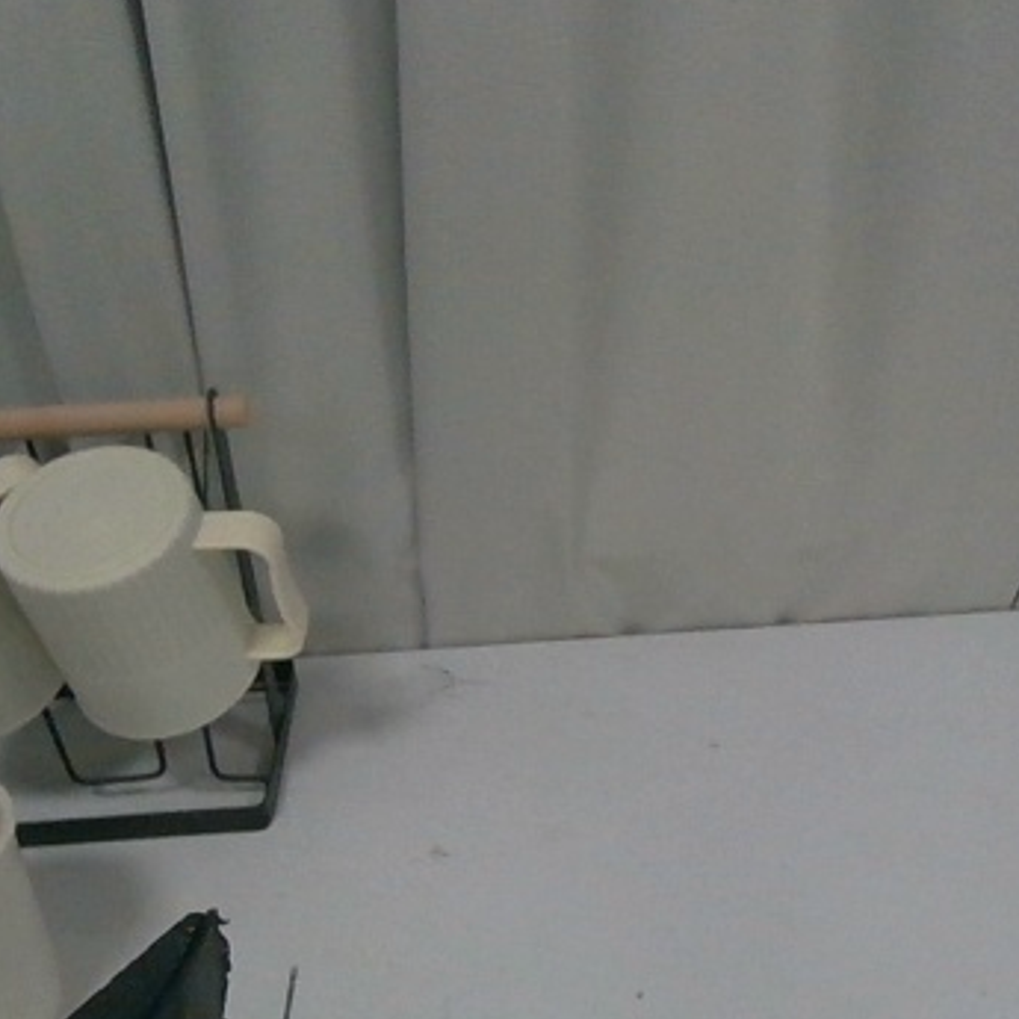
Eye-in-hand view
the depth at the small white cup at pixel 119,568? Roughly is fine.
43cm

Determine whether the small white cup at pixel 119,568 is wider than 5cm.
yes

